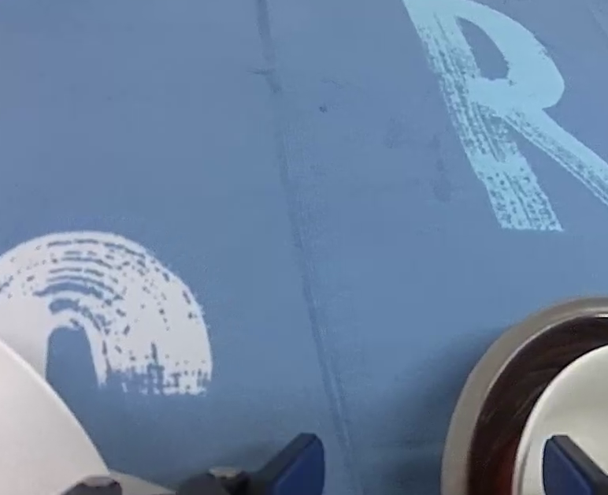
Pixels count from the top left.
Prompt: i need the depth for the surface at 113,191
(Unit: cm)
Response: Somewhere near 23.8 centimeters.

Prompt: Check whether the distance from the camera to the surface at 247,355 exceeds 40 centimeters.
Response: No

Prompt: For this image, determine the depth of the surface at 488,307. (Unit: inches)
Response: I'd say 9.1 inches.

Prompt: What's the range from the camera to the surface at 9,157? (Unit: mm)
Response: About 240 millimeters from the camera.

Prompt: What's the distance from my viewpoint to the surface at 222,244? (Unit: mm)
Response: The depth is 231 millimeters.

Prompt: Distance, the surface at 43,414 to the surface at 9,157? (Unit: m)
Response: The distance is about 0.147 meters.

